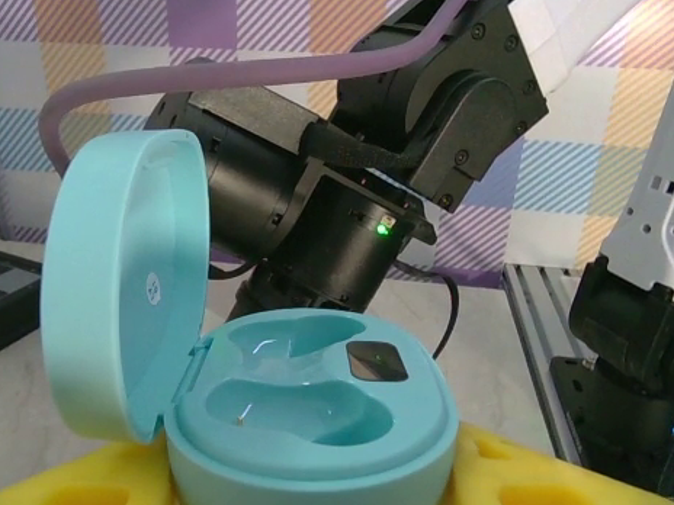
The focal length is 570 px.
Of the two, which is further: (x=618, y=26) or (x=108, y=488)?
(x=618, y=26)

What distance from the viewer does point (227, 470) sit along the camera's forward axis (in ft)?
0.204

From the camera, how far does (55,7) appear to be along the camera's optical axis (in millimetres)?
687

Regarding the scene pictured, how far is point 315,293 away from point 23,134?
69.1 cm

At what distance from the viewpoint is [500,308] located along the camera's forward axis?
2.127 ft

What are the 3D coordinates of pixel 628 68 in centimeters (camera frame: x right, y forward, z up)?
(32.3, 64.3, 20.4)

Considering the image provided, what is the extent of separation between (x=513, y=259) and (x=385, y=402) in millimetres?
712

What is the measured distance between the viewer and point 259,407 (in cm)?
7.7

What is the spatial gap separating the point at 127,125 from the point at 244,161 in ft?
1.967

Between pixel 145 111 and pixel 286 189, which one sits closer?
pixel 286 189

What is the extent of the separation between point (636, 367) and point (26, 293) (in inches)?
20.81

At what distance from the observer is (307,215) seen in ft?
0.816

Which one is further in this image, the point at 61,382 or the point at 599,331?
the point at 599,331

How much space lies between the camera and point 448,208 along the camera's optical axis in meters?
0.238

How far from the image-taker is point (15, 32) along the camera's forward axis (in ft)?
2.312

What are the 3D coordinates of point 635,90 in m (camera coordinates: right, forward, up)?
(0.335, 0.652, 0.182)

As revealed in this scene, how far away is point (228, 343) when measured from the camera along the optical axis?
0.091m

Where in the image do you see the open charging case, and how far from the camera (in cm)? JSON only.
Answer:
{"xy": [289, 395], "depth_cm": 7.8}
